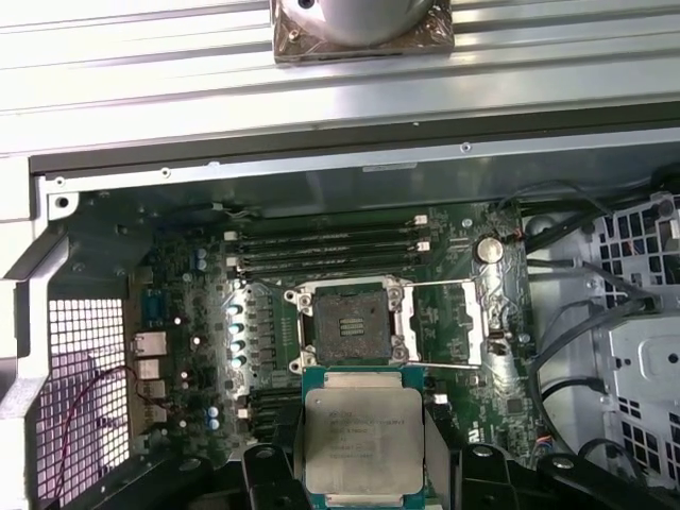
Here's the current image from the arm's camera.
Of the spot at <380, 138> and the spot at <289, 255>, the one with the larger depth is the spot at <289, 255>.
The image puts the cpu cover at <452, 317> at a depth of three hundred thirty-two millimetres.
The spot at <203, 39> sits three hundred eighty millimetres from the camera.
